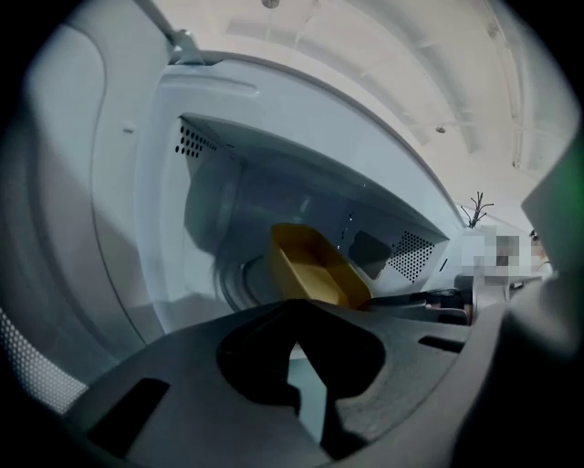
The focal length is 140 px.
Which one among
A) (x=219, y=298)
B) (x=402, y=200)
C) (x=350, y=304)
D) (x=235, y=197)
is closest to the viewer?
(x=402, y=200)

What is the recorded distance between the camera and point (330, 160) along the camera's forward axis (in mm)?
64

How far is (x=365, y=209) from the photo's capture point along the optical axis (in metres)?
0.303

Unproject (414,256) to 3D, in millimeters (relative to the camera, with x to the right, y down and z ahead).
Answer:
(188, 37, 172)

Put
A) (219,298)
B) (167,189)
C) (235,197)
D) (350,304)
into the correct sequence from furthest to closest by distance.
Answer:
(235,197), (350,304), (219,298), (167,189)

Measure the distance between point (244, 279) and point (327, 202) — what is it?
25.9 centimetres

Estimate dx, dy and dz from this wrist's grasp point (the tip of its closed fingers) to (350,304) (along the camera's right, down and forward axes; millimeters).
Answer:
(76, 52, 71)

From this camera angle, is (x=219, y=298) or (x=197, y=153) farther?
(x=219, y=298)

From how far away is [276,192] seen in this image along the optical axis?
307 mm

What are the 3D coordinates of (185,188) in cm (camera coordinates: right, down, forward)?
(-6.9, -2.8, 7.3)

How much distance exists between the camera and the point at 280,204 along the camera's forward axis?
0.318 meters

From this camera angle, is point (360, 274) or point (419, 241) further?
point (360, 274)

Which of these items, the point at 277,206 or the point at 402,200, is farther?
the point at 277,206

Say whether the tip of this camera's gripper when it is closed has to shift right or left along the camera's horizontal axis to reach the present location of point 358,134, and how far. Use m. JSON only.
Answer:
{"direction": "right", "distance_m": 0.025}

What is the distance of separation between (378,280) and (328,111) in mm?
267

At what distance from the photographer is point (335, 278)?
0.209m

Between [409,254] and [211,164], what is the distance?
11.44 inches

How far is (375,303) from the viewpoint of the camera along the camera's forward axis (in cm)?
13.3

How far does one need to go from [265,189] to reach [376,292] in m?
0.308

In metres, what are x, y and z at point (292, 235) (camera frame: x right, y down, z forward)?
(-0.002, 0.004, 0.235)

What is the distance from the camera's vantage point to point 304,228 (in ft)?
0.774

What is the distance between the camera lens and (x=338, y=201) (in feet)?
1.132

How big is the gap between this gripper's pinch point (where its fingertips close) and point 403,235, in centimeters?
20.5

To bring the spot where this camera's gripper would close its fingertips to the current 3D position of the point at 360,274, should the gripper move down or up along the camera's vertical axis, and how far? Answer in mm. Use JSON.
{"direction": "down", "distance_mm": 36}

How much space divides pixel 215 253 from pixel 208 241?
26 millimetres

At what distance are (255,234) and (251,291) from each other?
161mm

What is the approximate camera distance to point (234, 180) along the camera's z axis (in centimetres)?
26.0
